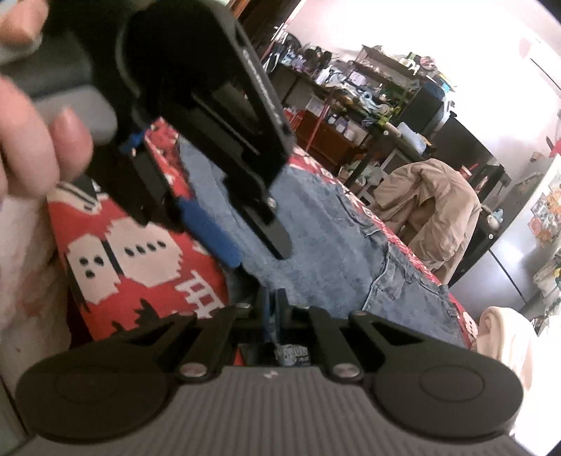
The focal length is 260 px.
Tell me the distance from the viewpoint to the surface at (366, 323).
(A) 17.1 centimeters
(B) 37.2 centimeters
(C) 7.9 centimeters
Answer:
C
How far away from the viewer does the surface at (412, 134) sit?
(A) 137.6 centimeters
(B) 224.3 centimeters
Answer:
A
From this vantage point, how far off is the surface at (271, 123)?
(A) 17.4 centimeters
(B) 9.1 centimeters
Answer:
B
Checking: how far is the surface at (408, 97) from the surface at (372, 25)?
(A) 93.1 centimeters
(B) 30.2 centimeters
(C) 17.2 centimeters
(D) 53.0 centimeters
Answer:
A
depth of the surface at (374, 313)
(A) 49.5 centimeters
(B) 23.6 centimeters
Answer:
B
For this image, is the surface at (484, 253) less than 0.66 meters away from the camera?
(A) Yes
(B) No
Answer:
B
